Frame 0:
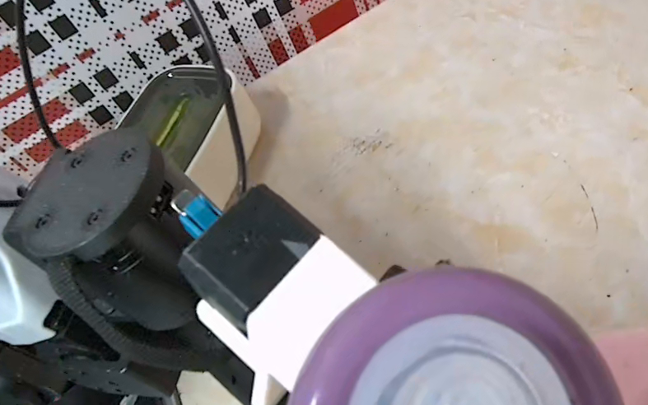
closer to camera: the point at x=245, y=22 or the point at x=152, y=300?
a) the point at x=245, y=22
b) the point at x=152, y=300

b

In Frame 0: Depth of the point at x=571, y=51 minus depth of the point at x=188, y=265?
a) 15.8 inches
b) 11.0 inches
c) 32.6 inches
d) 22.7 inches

a

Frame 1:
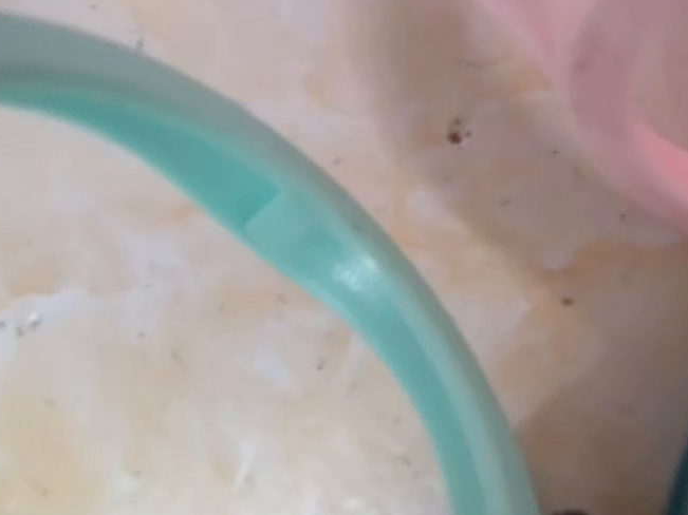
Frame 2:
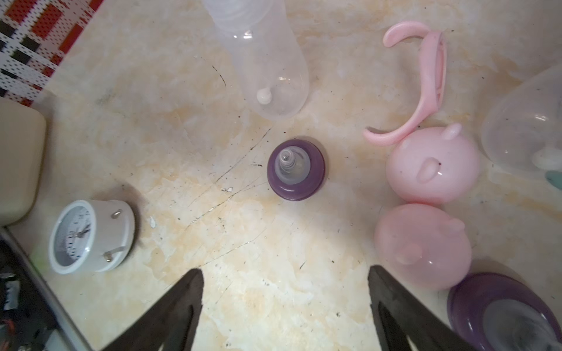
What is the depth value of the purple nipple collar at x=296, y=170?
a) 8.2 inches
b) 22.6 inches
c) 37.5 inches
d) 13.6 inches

a

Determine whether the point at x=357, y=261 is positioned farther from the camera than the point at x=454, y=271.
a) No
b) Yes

b

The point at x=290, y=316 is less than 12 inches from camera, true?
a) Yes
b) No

a

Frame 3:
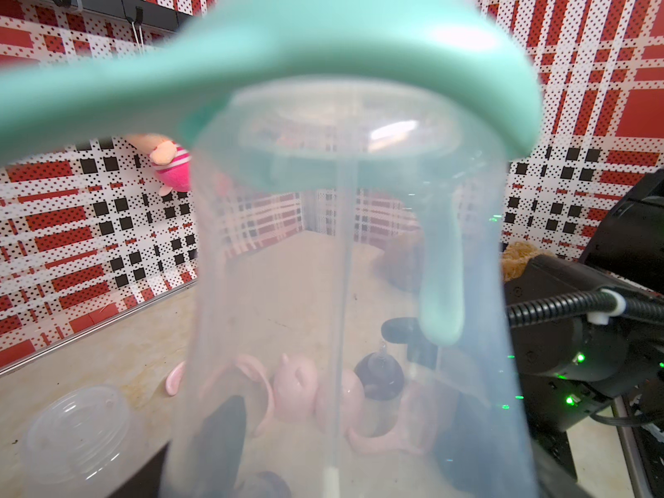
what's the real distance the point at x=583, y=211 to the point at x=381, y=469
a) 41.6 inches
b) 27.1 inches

b

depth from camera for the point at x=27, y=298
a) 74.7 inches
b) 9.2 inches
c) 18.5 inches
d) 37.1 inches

c

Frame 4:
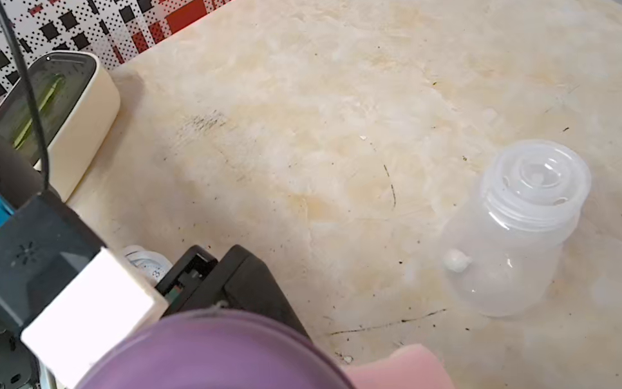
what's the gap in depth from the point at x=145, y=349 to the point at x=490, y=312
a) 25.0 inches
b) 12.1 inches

b

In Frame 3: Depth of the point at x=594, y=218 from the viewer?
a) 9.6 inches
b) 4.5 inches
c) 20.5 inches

c

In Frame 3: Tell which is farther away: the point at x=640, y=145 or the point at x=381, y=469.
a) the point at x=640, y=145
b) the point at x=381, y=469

a

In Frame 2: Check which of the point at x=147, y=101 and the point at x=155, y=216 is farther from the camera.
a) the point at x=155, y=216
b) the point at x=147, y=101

b

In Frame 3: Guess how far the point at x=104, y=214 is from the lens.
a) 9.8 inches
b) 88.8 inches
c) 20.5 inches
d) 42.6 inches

c

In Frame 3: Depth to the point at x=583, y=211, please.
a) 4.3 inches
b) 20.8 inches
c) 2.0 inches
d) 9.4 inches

b

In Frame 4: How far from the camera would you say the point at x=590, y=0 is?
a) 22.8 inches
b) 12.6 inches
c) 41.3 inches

a

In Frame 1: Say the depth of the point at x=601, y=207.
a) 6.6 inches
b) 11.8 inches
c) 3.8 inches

c

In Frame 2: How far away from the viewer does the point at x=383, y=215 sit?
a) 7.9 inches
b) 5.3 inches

a

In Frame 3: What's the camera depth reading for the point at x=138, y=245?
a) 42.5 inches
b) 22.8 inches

b

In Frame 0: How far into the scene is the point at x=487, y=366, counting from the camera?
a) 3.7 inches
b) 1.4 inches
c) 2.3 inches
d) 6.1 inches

a

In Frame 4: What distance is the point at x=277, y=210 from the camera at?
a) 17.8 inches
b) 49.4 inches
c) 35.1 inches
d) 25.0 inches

a

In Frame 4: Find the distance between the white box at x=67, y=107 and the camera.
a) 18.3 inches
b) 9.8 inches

a

